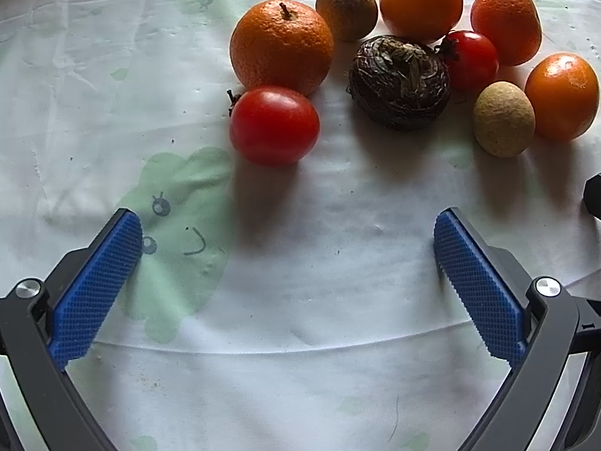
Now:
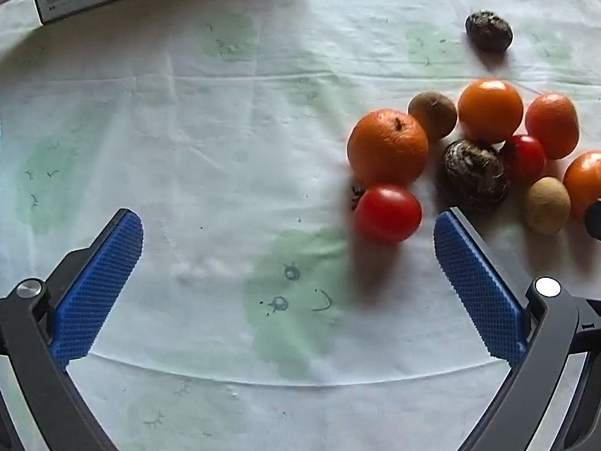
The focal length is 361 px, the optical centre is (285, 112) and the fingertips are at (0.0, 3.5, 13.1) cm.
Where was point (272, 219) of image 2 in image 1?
[144, 142]
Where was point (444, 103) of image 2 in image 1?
out of view
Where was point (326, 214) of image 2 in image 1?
[206, 132]
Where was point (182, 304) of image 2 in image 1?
[48, 246]
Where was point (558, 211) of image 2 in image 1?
[518, 124]
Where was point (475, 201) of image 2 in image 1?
[399, 109]
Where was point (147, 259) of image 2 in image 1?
[16, 195]
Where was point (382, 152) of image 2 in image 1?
[264, 46]
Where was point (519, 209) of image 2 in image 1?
[466, 124]
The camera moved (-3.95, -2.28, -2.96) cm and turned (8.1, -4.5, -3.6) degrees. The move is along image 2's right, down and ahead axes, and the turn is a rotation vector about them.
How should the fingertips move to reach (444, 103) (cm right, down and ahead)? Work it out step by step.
In image 1: out of view, so can't triangulate
Estimated depth ≈ 17.9 cm
Right of the camera ≈ 8.4 cm
Down from the camera ≈ -0.4 cm
Offset = (right, down, depth) − fingertips = (8.4, -0.4, 17.9) − (0.0, 3.5, 13.1) = (8.4, -3.9, 4.8) cm
Between the fingers? no
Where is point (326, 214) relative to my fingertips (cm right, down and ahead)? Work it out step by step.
In image 1: (206, 132)
Lens distortion: small
Corrected for the turn = (206, 132) rotated by (-8.1, 4.5, 3.6) degrees = (232, 179)
Parallax in x = 232 − 326 = -94 px
Pixels from centre = 232 − 285 = -53 px
Depth = (focal length × move right − pixels from centre × move ahead) / parallax = (361 × (-3.95) − (-53) × (-2.96)) / (-94) = (-1425.95 − 156.88) / (-94) = -1582.83 / (-94) = 16.8 cm
Right of the camera ≈ 2.0 cm
Down from the camera ≈ 5.0 cm
Offset = (right, down, depth) − fingertips = (2.0, 5.0, 16.8) − (0.0, 3.5, 13.1) = (2.0, 1.5, 3.7) cm
Between the fingers? no
